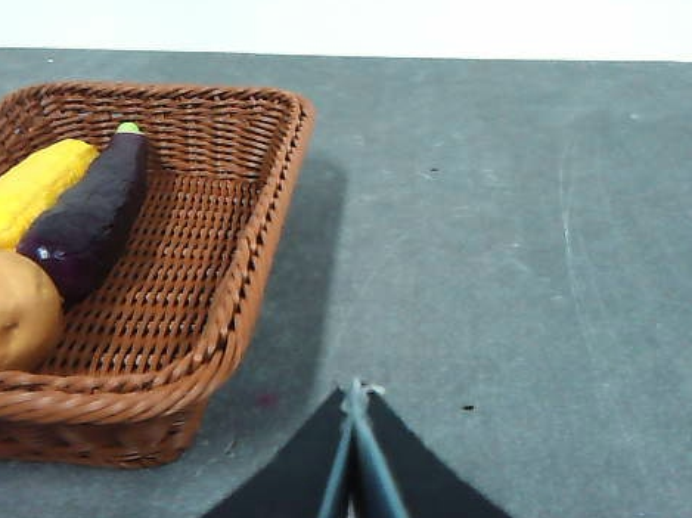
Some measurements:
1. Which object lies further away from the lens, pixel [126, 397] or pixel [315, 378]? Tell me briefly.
Between pixel [315, 378] and pixel [126, 397], the one that lies farther from the camera is pixel [315, 378].
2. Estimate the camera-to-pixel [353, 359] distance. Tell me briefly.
From where the picture was taken, pixel [353, 359] is about 31.9 centimeters away.
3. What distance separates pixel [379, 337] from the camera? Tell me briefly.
Pixel [379, 337] is at a depth of 33.2 centimeters.
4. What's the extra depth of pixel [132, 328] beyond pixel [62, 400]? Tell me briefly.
The difference in camera distance, pixel [132, 328] minus pixel [62, 400], is 10.9 centimeters.
